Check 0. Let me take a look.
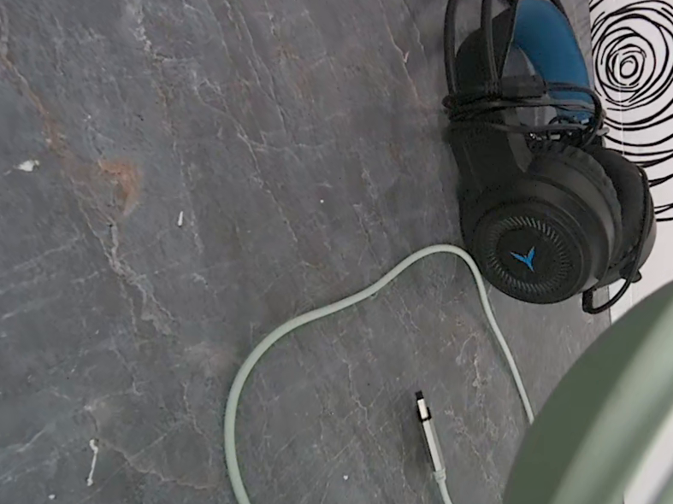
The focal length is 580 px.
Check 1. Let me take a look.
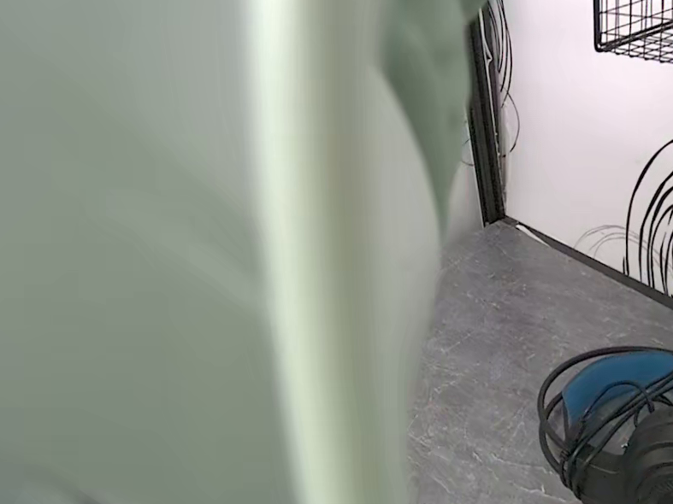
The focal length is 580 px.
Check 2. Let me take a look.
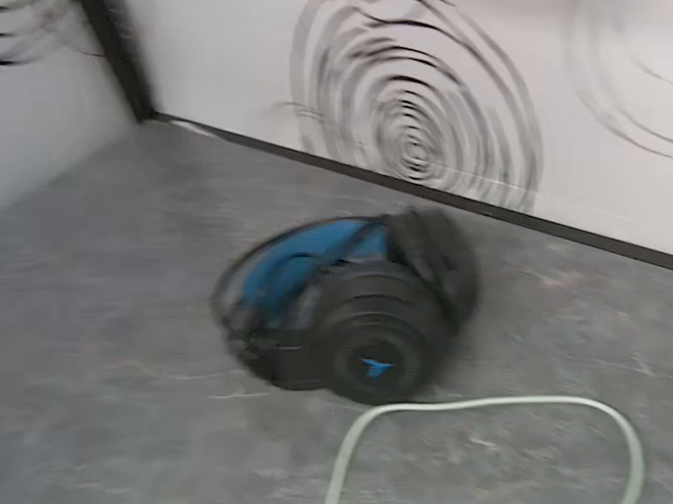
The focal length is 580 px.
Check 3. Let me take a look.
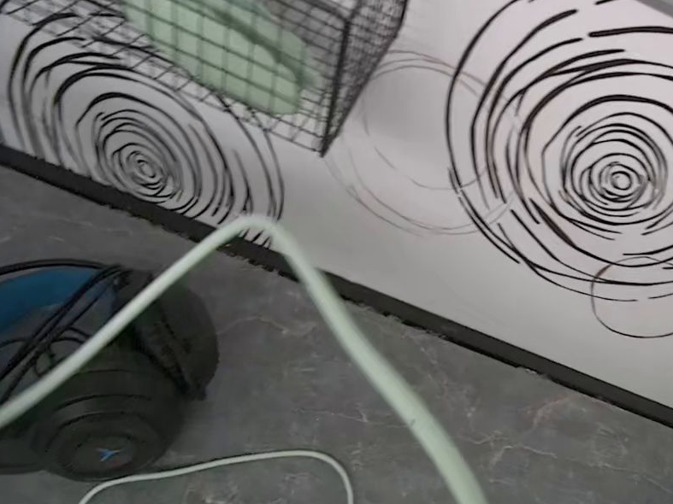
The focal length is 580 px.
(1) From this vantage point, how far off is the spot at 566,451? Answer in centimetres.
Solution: 56.2 centimetres
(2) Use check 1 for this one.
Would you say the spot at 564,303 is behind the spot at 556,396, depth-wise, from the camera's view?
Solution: yep
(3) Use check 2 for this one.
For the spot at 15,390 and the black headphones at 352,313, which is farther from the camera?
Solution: the spot at 15,390
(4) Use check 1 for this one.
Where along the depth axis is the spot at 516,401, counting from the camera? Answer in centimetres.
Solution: 54.6 centimetres
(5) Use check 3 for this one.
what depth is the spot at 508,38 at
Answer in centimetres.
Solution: 44.4 centimetres
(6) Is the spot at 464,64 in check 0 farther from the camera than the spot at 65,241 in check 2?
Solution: nope
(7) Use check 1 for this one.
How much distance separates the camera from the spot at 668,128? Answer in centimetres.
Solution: 57.5 centimetres
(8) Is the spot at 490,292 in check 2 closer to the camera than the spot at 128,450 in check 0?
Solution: nope
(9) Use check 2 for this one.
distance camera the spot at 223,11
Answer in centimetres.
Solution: 74.3 centimetres
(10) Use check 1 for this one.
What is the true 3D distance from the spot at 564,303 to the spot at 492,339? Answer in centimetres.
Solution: 10.4 centimetres
